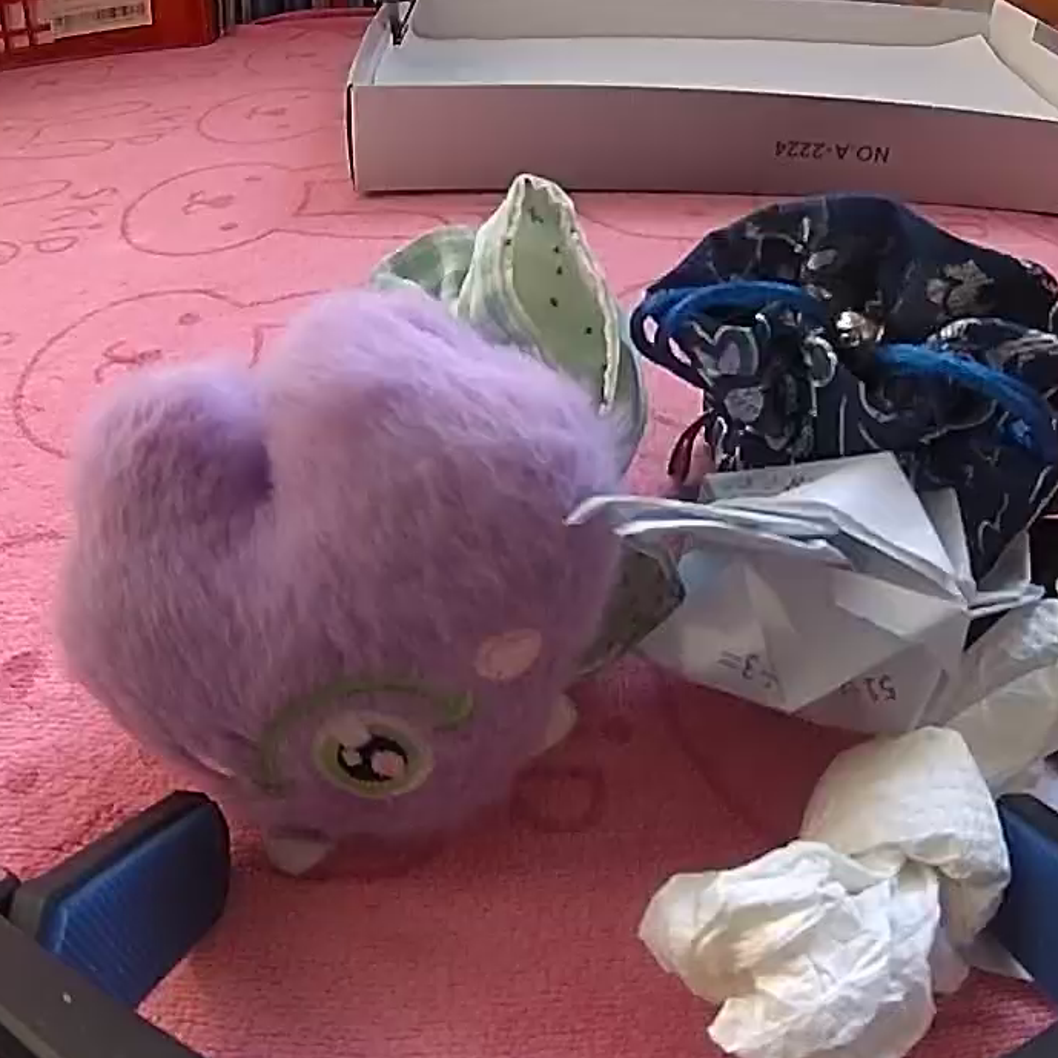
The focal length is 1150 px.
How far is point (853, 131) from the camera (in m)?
0.34
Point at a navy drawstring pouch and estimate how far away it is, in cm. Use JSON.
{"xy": [853, 346], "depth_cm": 14.3}
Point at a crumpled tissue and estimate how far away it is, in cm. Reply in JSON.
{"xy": [837, 929], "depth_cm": 11.4}
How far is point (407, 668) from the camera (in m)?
0.14
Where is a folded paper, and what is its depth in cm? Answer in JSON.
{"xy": [806, 591], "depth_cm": 13.7}
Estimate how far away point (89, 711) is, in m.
0.17
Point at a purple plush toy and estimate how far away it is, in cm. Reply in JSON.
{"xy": [330, 561], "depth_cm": 13.0}
